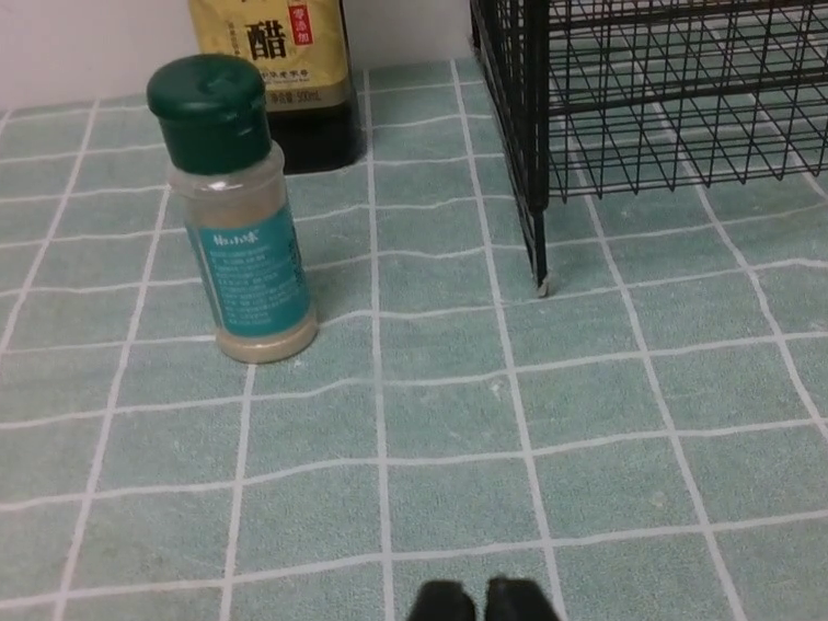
Q1. Splitting the image down the middle and listing items per half, on which half's list, right or left, does the labelled bottle seen at column 206, row 96 appear?
Options: left | right
A1. left

Q2. Suppose the labelled bottle seen at column 206, row 96 gets nudged to the left in the picture; would it end up more centred?
Options: yes | no
A2. no

